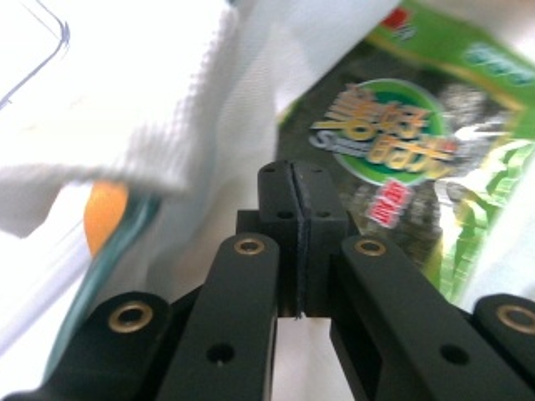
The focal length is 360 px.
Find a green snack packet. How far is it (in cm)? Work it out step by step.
Position in the image: (422, 119)
Edge pixels: (326, 75), (508, 193)
Size in the image = sqrt((508 - 326)**2 + (193 - 75)**2) = 217 px
True size ~ 9.0 cm
Distance from the camera = focal length * true size / size in the image = 360 * 9.0 / 217 = 14.9 cm
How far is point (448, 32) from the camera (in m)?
0.163
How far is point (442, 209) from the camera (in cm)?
14.4
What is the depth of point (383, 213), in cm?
14.4
